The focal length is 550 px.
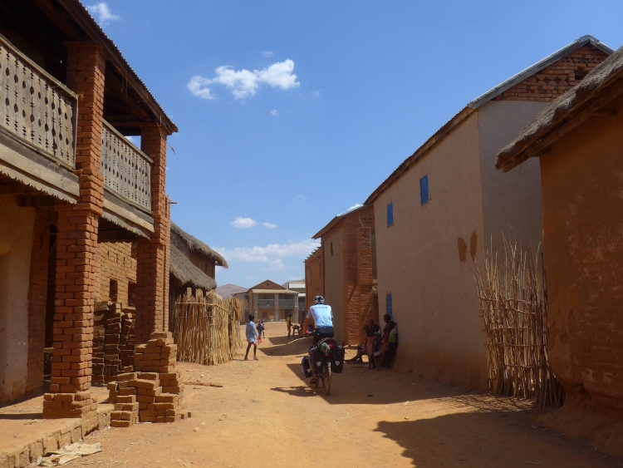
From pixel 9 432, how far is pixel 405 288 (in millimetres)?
11379

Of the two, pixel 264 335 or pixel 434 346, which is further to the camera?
pixel 264 335

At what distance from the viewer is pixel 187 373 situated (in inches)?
549

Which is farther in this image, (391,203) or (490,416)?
(391,203)

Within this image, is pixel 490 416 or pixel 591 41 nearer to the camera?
pixel 490 416

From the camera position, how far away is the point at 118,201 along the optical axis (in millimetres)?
9055

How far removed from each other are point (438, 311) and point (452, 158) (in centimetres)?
353

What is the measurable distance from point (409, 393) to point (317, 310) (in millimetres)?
2434

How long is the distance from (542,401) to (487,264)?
238cm

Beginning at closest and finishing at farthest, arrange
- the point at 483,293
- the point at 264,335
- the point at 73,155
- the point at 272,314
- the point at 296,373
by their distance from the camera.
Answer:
1. the point at 73,155
2. the point at 483,293
3. the point at 296,373
4. the point at 264,335
5. the point at 272,314

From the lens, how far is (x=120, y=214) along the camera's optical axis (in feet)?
29.2

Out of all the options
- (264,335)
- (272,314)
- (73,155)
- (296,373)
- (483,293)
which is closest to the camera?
(73,155)

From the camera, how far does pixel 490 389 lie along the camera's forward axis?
952 centimetres

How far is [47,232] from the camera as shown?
9883mm

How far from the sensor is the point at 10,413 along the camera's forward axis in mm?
7328

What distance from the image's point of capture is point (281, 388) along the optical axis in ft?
39.2

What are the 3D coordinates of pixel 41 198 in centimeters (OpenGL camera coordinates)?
(-410, 54, -839)

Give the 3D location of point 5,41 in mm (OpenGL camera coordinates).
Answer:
(-3318, 2080, -6000)

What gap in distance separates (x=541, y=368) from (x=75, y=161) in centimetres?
731

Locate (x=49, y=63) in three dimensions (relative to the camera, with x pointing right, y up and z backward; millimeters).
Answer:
(-4631, 3009, -9781)

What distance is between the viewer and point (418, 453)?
6117 mm

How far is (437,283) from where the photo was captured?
13.0m

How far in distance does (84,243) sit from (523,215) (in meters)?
7.76
